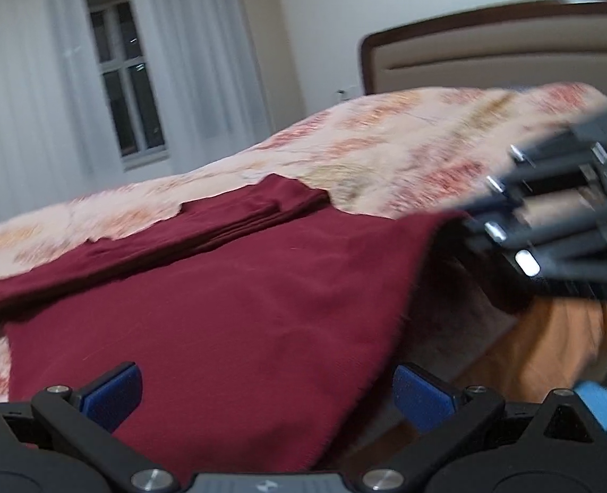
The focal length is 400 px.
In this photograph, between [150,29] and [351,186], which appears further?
[150,29]

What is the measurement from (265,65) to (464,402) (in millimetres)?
3149

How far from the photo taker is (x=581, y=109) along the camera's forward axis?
0.65m

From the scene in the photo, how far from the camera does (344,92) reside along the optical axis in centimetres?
260.7

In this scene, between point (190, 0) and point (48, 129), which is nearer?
point (48, 129)

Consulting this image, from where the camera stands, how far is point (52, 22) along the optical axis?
1976mm

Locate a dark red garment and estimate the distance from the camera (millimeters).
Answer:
(211, 306), 253 millimeters

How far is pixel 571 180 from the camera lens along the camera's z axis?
163 millimetres

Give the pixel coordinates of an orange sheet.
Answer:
[546, 343]

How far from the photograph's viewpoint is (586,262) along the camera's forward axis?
0.13m

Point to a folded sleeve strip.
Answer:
[158, 242]

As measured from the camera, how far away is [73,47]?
212.0 cm

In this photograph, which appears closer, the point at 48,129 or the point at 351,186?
the point at 351,186

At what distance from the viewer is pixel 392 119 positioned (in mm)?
976

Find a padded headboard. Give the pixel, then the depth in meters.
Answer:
(503,57), 1.377 meters

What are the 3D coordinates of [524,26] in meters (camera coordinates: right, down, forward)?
(0.926, -0.907, 1.243)

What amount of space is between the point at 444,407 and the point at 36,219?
86.6 cm

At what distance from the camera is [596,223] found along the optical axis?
13.1 cm

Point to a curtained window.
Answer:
(121, 62)

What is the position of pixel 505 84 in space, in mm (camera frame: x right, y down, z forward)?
(863, -690, 1405)

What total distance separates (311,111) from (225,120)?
2.272 ft

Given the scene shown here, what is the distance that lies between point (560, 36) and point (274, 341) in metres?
1.63
